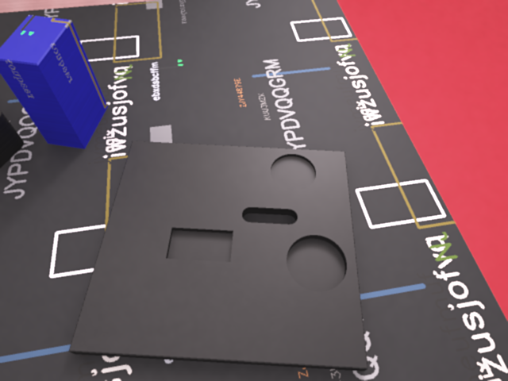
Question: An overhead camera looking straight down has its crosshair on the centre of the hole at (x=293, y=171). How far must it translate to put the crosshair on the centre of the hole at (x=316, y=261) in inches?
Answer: 2.8 in

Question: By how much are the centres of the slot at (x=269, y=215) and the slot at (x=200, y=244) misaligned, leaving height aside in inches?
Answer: 2.0 in

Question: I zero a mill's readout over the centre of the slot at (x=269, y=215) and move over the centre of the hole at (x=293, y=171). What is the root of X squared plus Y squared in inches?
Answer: 1.6 in

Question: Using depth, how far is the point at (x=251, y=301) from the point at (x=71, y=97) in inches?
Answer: 7.4 in

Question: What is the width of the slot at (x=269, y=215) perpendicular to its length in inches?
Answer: 0.5 in

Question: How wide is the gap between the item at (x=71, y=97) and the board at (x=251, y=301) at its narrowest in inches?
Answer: 1.5 in

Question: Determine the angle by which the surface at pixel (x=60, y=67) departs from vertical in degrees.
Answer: 0°

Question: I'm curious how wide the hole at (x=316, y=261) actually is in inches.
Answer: 1.5 in

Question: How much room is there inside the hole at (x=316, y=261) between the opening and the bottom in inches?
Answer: 0.2 in

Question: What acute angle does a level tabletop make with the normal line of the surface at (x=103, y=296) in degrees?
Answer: 90°

